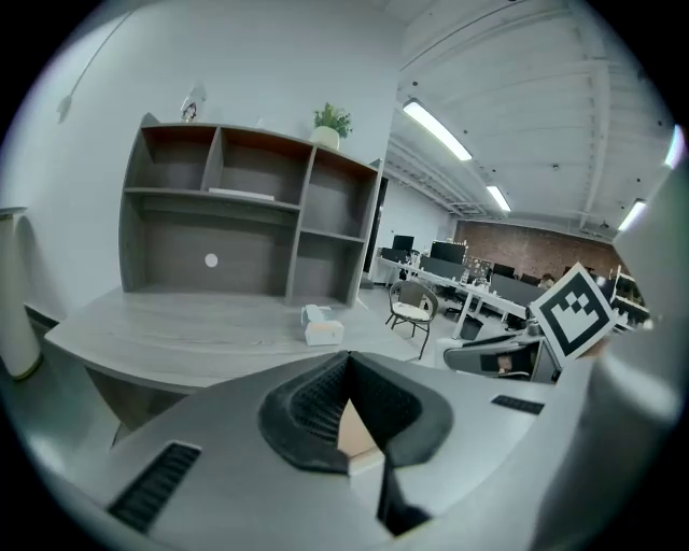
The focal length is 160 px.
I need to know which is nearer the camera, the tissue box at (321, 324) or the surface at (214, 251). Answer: tissue box at (321, 324)
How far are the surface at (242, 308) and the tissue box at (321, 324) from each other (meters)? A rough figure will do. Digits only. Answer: 0.28
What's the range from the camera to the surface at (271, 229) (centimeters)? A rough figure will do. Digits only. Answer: 56
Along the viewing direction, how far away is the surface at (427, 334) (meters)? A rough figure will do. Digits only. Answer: 1.43
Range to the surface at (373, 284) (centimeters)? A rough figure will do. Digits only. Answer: 374
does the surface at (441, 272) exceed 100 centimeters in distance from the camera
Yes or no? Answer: Yes
